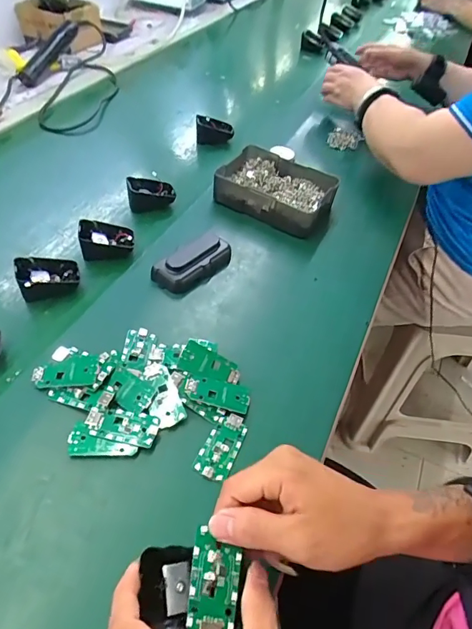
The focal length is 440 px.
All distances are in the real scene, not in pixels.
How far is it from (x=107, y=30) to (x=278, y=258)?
940 mm

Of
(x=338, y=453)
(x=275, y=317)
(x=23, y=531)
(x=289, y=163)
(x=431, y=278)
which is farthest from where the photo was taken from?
(x=338, y=453)

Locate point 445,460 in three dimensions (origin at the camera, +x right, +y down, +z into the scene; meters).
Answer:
(0.562, 0.391, 1.181)

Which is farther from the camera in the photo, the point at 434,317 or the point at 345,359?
the point at 434,317

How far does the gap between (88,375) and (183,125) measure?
0.638 meters

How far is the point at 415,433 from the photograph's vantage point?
1.108m

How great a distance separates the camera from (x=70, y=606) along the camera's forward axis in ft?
1.036

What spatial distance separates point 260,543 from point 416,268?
2.218ft

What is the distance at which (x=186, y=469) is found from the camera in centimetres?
39.1

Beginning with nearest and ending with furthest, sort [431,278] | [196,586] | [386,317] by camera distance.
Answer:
[196,586]
[431,278]
[386,317]

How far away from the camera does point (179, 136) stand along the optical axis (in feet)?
2.849

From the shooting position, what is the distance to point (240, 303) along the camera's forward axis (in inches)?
21.69

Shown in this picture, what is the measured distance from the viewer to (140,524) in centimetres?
35.9

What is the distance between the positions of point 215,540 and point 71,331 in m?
0.324

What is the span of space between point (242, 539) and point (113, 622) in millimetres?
86

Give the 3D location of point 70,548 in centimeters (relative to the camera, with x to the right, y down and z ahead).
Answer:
(-12.9, 18.1, 34.2)

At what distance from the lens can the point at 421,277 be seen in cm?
82.8

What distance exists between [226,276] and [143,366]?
0.172 metres

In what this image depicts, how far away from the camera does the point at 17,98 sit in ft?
2.914

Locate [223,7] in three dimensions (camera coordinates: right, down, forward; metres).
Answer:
(-0.041, -1.030, 1.479)

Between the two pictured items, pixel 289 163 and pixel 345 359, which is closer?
pixel 345 359

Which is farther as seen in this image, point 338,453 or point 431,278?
point 338,453

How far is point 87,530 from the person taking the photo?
352mm
